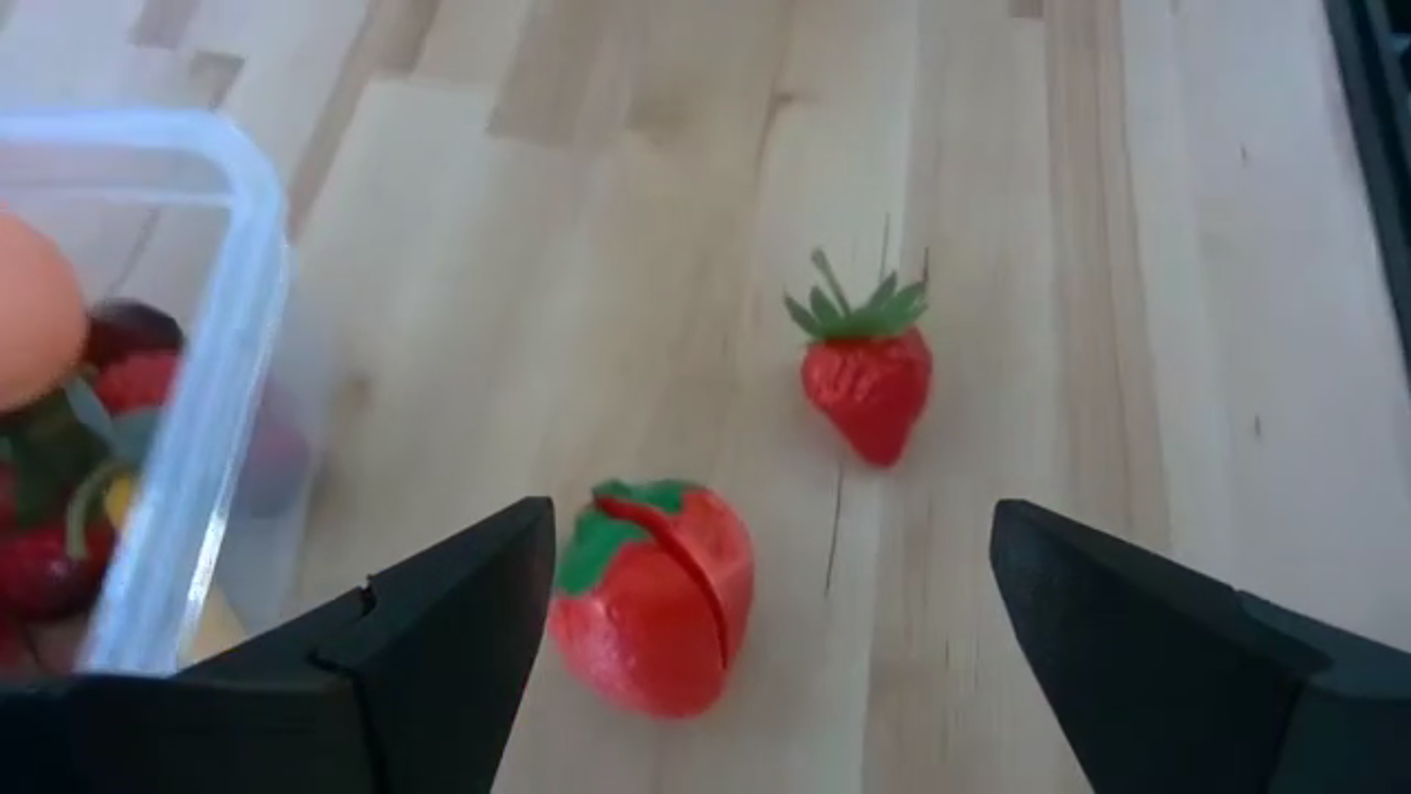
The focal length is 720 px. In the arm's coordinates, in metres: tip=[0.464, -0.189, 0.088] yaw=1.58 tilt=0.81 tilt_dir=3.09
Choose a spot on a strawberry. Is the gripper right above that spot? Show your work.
Strawberry: pixel (867, 380)
Going straight down, the gripper lands at: (754, 577)
Offset right in the picture ≈ 0.027 m
Offset up in the picture ≈ 0.047 m
Picture right, in the arm's axes = (cos(yaw), sin(yaw)) = (cos(1.58), sin(1.58)) = (-0.009, 1.000)
Picture up, in the arm's axes = (-sin(yaw), cos(yaw)) = (-1.000, -0.009)
Move = offset right * picture right + offset up * picture up = 0.027 * (-0.009, 1.000) + 0.047 * (-1.000, -0.009) = (-0.047, 0.027) m
Target = tip + move = (0.464, -0.189) + (-0.047, 0.027) = (0.417, -0.162) m
Distance to move = sqrt((-0.047)^2 + 0.027^2) = 0.054 m
Lined up (within 0.02 m)? 0.054 >= 0.02, so no
